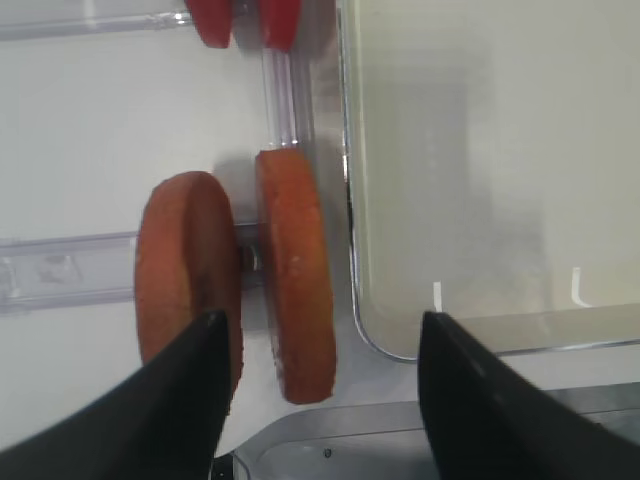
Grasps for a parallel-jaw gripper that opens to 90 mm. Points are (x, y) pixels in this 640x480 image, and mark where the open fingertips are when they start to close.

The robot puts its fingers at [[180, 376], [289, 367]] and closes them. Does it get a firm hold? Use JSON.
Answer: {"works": false, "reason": "finger_hits_object"}

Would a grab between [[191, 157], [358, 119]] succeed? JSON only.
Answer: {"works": false, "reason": "slips"}

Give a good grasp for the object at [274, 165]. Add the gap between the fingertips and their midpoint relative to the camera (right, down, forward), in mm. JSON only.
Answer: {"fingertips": [[250, 274], [360, 261]], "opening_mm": 40, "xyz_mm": [-6, 18, 176]}

